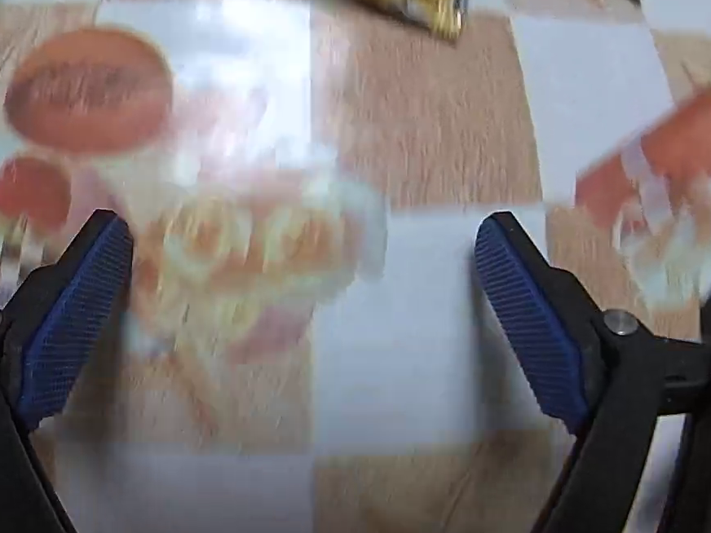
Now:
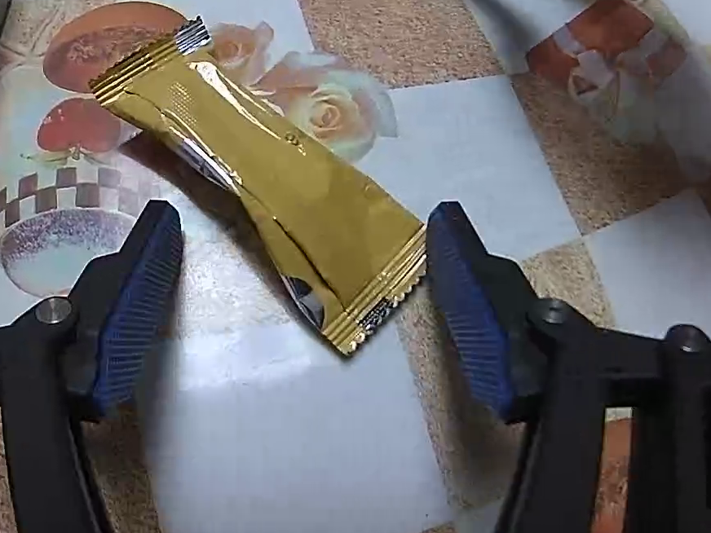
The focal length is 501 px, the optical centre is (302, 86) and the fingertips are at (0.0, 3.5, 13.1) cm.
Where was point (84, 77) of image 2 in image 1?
[43, 127]
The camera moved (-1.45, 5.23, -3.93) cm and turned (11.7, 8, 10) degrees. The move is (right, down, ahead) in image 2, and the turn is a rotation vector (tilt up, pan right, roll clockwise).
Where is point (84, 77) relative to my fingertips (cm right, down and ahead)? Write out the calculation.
In image 1: (43, 127)
Lens distortion: large, but it mostly cancels out here
Without the rotation = (43, 127) rotated by (-11.7, -8, -10) degrees = (-47, 300)
Disparity in y = 300 − 77 = 223 px
Pixels from centre = 300 − 86 = 214 px
Depth = (focal length × move down − pixels from centre × move ahead) / disparity = (501 × 5.23 − 214 × (-3.93)) / 223 = (2620.23 − (-841.02)) / 223 = 3461.25 / 223 = 15.5 cm
Right of the camera ≈ -7.2 cm
Down from the camera ≈ -0.3 cm
Offset = (right, down, depth) − fingertips = (-7.2, -0.3, 15.5) − (0.0, 3.5, 13.1) = (-7.2, -3.8, 2.4) cm
Is that point where the fingertips would close? no
